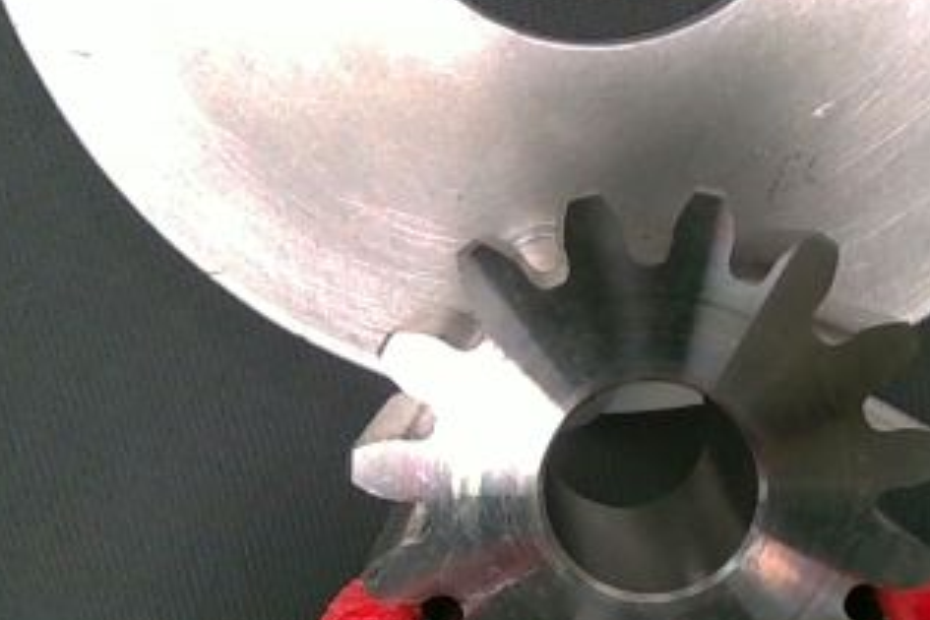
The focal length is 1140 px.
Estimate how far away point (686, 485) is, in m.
0.091
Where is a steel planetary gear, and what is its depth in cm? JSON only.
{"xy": [642, 594], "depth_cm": 7.9}
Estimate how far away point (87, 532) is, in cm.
14.8
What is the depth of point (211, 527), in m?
0.148
